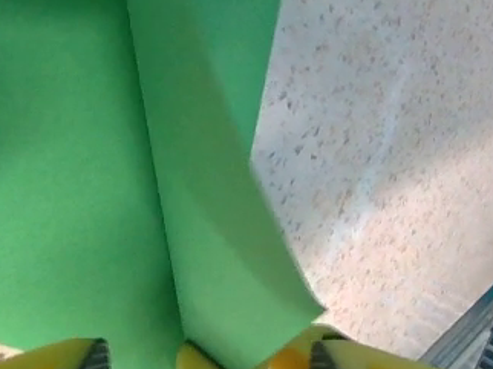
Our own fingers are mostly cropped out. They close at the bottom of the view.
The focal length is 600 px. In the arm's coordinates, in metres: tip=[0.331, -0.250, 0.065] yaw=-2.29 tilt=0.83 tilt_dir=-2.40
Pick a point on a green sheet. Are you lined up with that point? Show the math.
Green sheet: at (42, 230)
Going straight down, the gripper lands at: (23, 223)
Offset right in the picture ≈ 0.004 m
Offset up in the picture ≈ -0.005 m
Picture right, in the arm's axes = (cos(yaw), sin(yaw)) = (cos(-2.29), sin(-2.29)) = (-0.659, -0.752)
Picture up, in the arm's axes = (-sin(yaw), cos(yaw)) = (0.752, -0.659)
Move = offset right · picture right + offset up · picture up = 0.004 · (-0.659, -0.752) + (-0.005) · (0.752, -0.659) = (-0.006, 0.000) m
Goal = tip + move = (0.331, -0.250) + (-0.006, 0.000) = (0.325, -0.250) m
Distance to move = √((-0.006)² + 0.000²) = 0.006 m
Lined up (within 0.02 m)? 0.006 < 0.02, so yes
